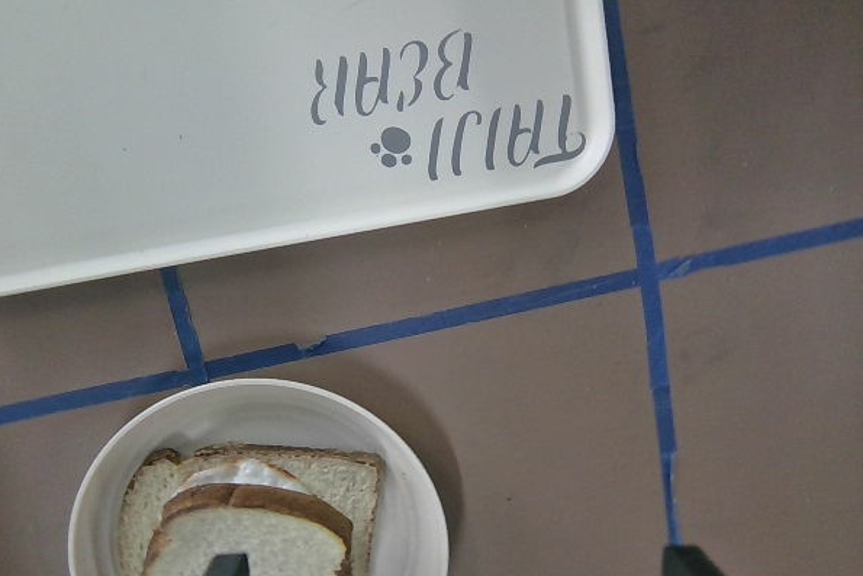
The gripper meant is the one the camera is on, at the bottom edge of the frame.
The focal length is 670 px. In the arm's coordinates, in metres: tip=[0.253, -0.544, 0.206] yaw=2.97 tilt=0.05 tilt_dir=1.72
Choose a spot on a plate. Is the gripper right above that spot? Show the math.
Plate: at (258, 411)
Where the gripper would land: (419, 376)
Gap right in the picture ≈ -0.086 m
Gap up in the picture ≈ -0.014 m
Picture right, in the arm's axes = (cos(yaw), sin(yaw)) = (cos(2.97), sin(2.97)) = (-0.985, 0.171)
Picture up, in the arm's axes = (-sin(yaw), cos(yaw)) = (-0.171, -0.985)
Move = gap right × picture right + gap up × picture up = -0.086 × (-0.985, 0.171) + (-0.014) × (-0.171, -0.985) = (0.087, -0.001) m
Target = tip + move = (0.253, -0.544) + (0.087, -0.001) = (0.340, -0.545) m
Distance to move = √(0.087² + (-0.001)²) = 0.087 m
Lined up (within 0.02 m)? 0.087 ≥ 0.02, so no
